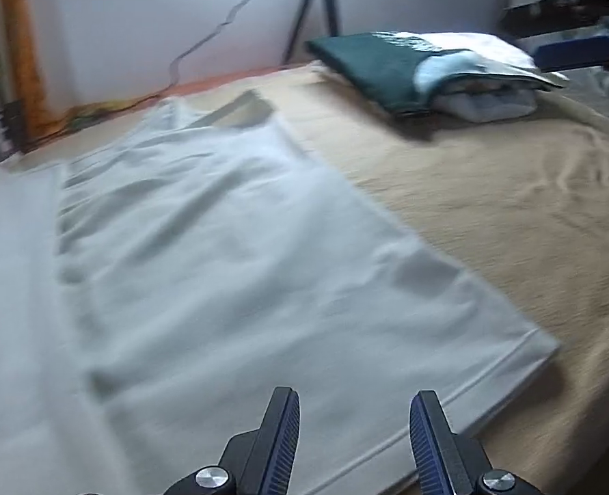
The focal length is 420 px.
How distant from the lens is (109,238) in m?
0.27

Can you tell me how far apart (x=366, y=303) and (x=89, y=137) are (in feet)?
1.33

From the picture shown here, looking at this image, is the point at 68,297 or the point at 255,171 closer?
the point at 68,297

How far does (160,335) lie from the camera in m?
0.20

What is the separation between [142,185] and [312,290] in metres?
0.18

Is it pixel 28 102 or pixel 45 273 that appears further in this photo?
pixel 28 102

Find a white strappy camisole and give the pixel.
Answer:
(221, 266)

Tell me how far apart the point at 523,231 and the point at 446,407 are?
154mm

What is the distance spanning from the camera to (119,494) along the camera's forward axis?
0.447 ft

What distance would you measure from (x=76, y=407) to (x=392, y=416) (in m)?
0.15

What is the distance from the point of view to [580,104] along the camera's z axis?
495mm

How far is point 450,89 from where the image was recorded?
403 millimetres

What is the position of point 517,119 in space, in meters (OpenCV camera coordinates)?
(0.238, -0.152, 0.418)

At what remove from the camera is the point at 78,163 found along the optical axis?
382 mm

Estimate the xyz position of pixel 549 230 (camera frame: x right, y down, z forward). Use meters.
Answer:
(0.171, -0.015, 0.258)

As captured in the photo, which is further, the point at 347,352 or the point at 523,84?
the point at 523,84

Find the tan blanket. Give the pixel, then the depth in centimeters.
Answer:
(515, 184), 30.6 centimeters

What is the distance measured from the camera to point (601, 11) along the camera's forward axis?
0.434ft

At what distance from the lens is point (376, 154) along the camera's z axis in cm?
34.4
